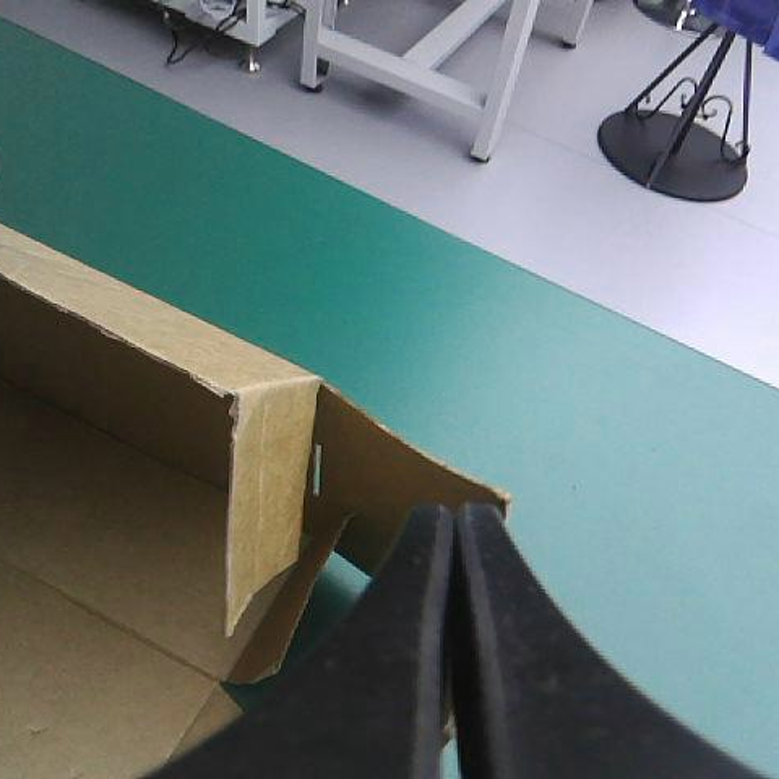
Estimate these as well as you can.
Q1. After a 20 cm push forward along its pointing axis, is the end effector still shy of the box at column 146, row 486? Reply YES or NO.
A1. YES

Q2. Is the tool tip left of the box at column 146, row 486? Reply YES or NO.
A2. NO

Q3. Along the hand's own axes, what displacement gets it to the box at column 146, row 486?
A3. 19.4 cm left, 19.2 cm down, 35.3 cm forward

